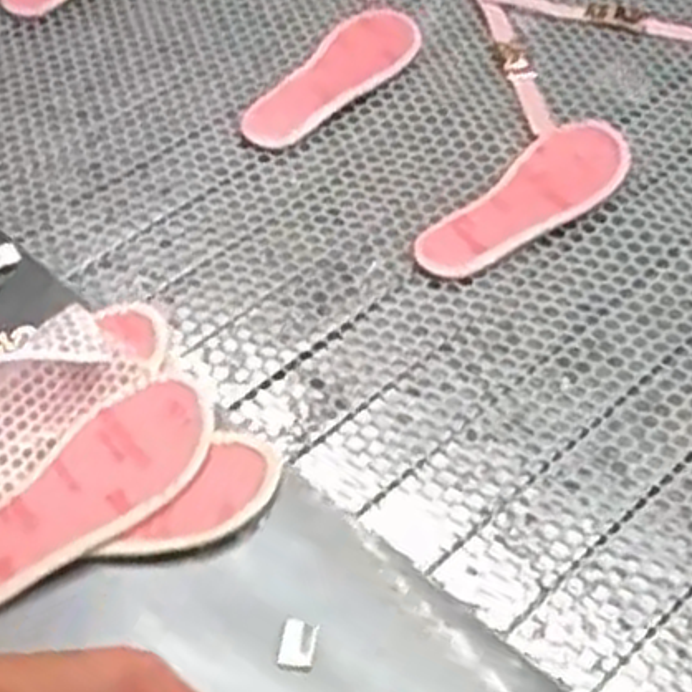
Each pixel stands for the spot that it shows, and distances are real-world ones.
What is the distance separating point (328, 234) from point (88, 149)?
23.4 cm

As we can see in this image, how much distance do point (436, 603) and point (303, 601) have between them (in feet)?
0.270

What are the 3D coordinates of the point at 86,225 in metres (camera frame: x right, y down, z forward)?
(-0.214, -0.099, 1.028)

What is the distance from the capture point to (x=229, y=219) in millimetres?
1039

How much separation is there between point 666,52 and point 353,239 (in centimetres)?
37.9

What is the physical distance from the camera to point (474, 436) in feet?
2.946

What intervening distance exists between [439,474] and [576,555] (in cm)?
11.1

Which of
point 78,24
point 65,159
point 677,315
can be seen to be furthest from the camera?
point 78,24

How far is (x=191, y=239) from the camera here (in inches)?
40.23

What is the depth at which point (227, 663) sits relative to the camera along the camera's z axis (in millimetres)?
738

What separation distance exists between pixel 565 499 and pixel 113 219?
0.441m

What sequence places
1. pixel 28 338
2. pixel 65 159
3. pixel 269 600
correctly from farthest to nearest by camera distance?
pixel 65 159 → pixel 28 338 → pixel 269 600

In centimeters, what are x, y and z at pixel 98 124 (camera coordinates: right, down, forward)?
(-22.0, -19.5, 111.3)

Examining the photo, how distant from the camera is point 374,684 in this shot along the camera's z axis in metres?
0.728

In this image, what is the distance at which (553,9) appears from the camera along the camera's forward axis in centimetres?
121.3

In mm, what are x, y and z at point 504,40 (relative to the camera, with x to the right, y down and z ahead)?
(148, -285, 1197)

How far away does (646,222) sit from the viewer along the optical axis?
104.1cm

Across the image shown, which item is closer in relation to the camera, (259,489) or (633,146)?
(259,489)

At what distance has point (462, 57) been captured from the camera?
1177 millimetres

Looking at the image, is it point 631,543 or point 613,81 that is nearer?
point 631,543

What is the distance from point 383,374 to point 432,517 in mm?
137

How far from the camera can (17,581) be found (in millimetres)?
772

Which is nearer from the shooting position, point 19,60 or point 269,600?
point 269,600
